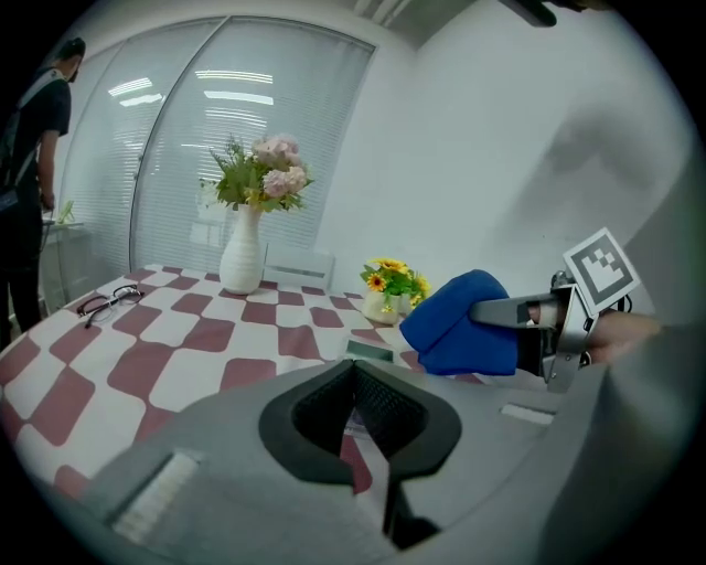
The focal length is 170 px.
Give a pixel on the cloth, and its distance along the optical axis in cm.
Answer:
[464,323], 18.1 cm

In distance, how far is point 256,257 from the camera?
0.342 metres

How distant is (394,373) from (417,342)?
0.140m

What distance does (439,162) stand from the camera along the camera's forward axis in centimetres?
47.7

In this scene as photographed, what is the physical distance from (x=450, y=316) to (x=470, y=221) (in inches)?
13.06

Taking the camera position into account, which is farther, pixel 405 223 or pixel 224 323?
pixel 405 223

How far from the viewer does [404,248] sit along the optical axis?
1.929 ft

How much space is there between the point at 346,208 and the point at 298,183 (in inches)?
24.92

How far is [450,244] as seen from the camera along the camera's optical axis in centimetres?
42.3

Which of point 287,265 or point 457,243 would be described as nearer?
point 457,243

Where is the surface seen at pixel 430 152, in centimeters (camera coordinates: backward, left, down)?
(-51.6, -30.0, -50.0)

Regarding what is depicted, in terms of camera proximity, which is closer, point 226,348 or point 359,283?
point 226,348

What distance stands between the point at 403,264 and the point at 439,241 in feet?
0.537

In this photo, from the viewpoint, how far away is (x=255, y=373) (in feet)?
0.547

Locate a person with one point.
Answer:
[27, 166]

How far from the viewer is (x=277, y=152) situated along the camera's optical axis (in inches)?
8.60

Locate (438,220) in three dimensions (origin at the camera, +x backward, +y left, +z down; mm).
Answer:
(-471, -266, -192)

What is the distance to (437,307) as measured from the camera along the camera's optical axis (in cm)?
19.6

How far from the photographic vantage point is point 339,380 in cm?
8.6
